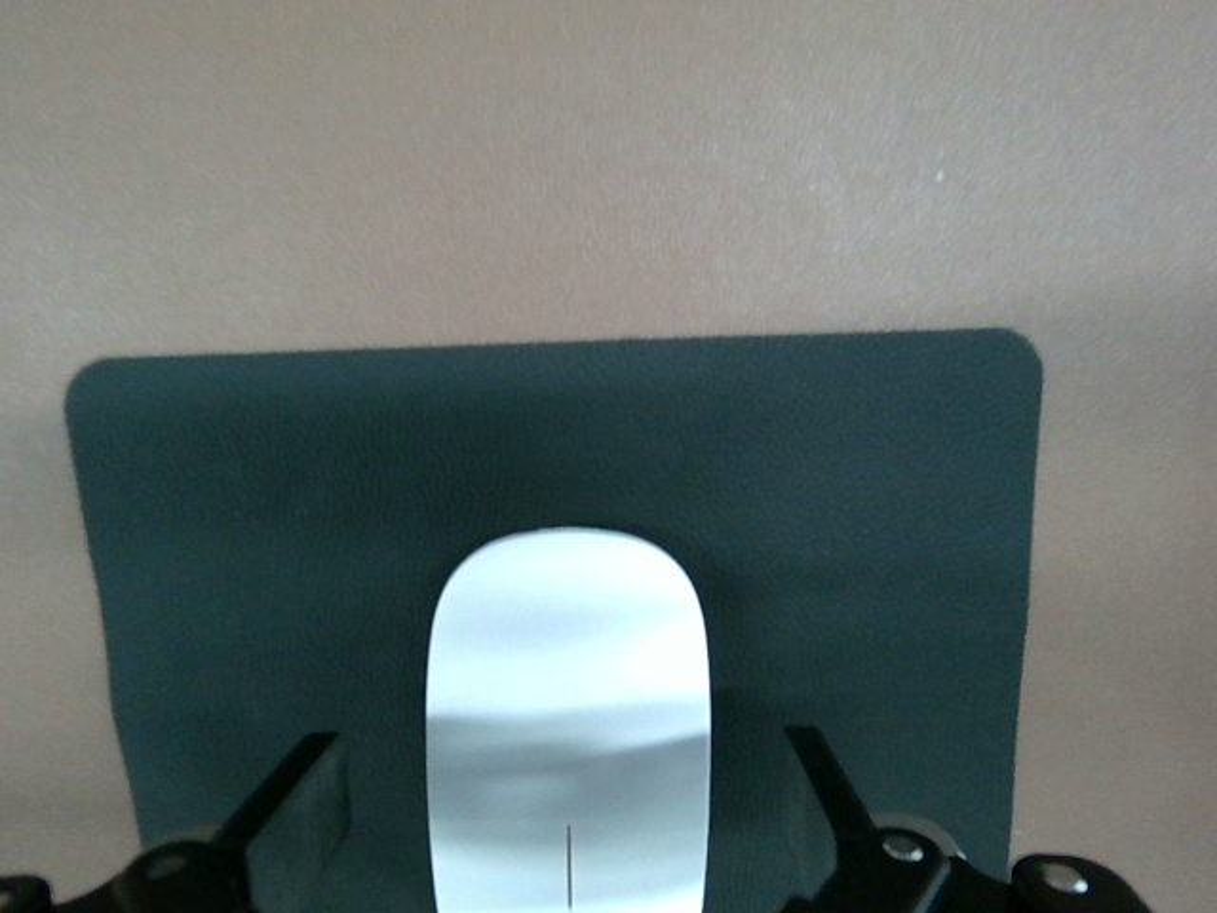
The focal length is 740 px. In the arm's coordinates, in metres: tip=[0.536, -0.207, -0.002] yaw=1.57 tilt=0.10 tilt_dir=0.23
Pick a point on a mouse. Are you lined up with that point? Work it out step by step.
Mouse: at (567, 702)
Where the gripper would land: (568, 743)
Gap right in the image ≈ 0.001 m
Gap up in the image ≈ 0.014 m
Image right, in the arm's axes = (cos(yaw), sin(yaw)) = (cos(1.57), sin(1.57)) = (0.001, 1.000)
Image up, in the arm's axes = (-sin(yaw), cos(yaw)) = (-1.000, 0.001)
Move = gap right * image right + gap up * image up = 0.001 * (0.001, 1.000) + 0.014 * (-1.000, 0.001) = (-0.014, 0.001) m
Target = tip + move = (0.536, -0.207) + (-0.014, 0.001) = (0.522, -0.206) m
Distance to move = sqrt((-0.014)^2 + 0.001^2) = 0.014 m
Lined up (within 0.02 m)? 0.014 < 0.02, so yes
